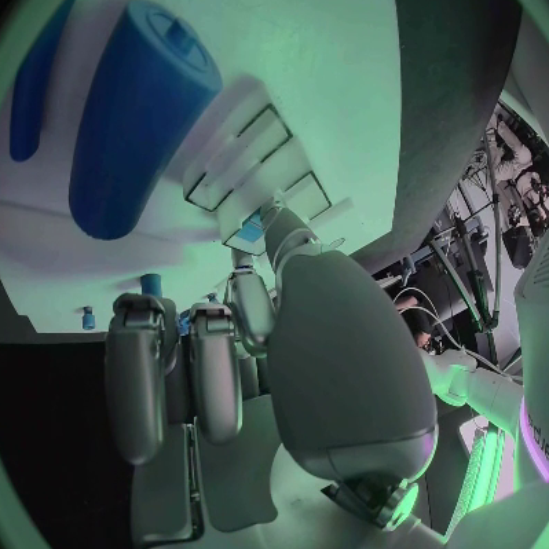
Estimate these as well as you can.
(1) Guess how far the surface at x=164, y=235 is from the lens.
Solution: approximately 11.9 cm
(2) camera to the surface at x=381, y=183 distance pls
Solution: approximately 14.6 cm
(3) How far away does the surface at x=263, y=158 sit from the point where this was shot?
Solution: approximately 8.2 cm
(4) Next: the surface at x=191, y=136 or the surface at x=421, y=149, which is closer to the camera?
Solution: the surface at x=191, y=136
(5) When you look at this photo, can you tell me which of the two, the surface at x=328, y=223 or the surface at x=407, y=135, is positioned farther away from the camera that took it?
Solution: the surface at x=328, y=223
